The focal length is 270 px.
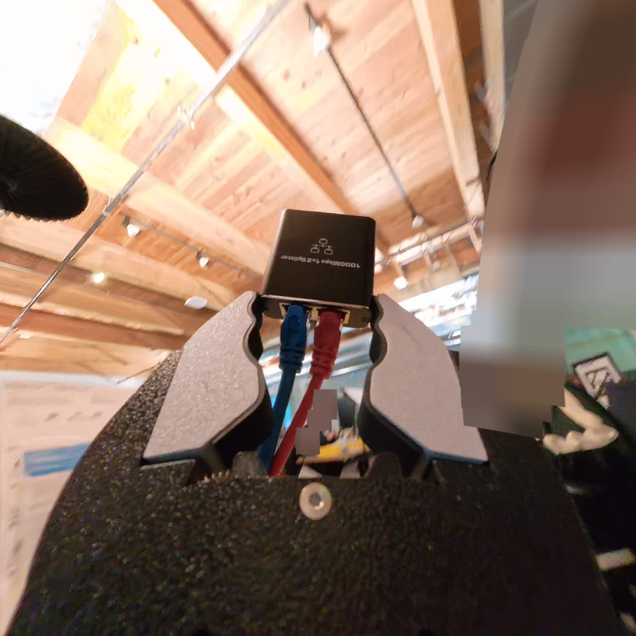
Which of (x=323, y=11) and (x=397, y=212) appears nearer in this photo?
(x=323, y=11)

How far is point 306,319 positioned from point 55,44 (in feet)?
6.252

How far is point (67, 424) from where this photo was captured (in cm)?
54.5

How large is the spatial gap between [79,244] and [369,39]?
2927 mm

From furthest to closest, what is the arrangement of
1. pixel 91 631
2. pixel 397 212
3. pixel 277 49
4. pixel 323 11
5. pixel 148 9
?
pixel 397 212, pixel 277 49, pixel 323 11, pixel 148 9, pixel 91 631

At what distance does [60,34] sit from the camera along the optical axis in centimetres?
111.7

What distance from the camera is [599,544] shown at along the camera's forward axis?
0.798 meters

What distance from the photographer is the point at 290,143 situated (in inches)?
87.26

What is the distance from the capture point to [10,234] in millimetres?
2501

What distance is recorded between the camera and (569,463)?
83.7 cm

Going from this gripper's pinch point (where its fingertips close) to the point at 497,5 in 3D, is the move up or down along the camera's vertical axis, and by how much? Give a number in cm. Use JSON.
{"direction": "up", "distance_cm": 143.7}

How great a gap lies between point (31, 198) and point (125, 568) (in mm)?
1326

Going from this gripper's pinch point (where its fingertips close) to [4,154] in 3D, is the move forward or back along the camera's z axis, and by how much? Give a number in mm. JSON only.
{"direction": "forward", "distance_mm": 625}

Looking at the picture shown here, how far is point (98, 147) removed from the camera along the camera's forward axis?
215.7cm

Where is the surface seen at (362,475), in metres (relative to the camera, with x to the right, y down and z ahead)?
(0.724, 2.541, 4.305)

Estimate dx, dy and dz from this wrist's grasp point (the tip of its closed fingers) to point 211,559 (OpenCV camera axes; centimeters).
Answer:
(-1.7, 4.9, -10.1)

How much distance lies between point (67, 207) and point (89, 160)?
1633mm

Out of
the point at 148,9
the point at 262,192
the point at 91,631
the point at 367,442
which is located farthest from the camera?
the point at 262,192

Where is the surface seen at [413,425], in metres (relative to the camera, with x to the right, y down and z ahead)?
(0.024, 0.027, 0.066)

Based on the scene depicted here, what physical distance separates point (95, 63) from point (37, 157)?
1.681 m

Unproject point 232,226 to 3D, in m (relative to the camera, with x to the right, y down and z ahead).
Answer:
(-1.038, -1.110, 3.224)

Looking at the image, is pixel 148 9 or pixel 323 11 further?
pixel 323 11

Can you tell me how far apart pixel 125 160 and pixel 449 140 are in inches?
114.32

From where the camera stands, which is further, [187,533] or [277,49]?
[277,49]

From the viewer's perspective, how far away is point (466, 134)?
7.118ft

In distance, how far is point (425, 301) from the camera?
399.6 cm

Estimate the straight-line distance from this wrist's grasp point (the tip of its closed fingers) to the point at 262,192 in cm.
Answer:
306.7
